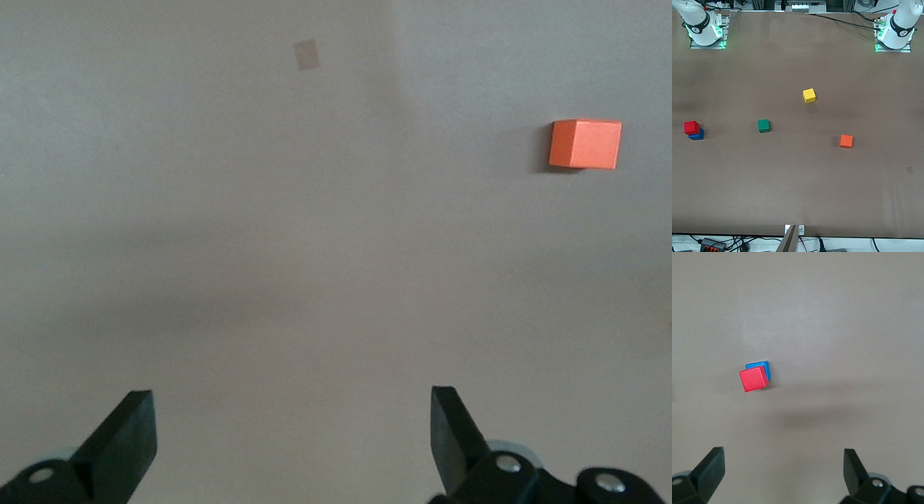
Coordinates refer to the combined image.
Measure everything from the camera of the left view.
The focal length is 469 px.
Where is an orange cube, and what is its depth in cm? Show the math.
Position in the image: (585, 145)
Opposite edges: (583, 168), (586, 120)
Size in pixels = sqrt((586 - 583)^2 + (168 - 120)^2) = 48 px
Real size: about 4.9 cm
Depth = focal length * real size / size in pixels = 469 * 4.9 / 48 = 47.9 cm
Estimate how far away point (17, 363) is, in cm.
56.6
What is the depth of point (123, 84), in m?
0.51
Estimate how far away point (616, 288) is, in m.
0.55
